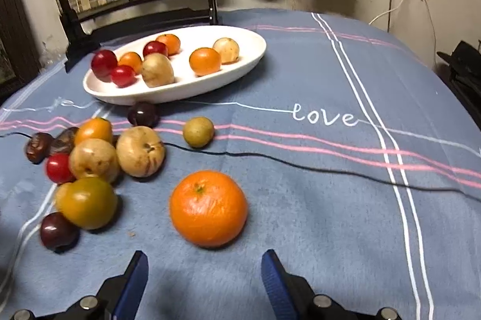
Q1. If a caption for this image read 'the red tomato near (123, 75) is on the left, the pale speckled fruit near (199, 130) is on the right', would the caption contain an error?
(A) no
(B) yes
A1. (A)

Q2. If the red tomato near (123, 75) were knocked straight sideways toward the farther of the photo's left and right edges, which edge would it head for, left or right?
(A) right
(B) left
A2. (A)

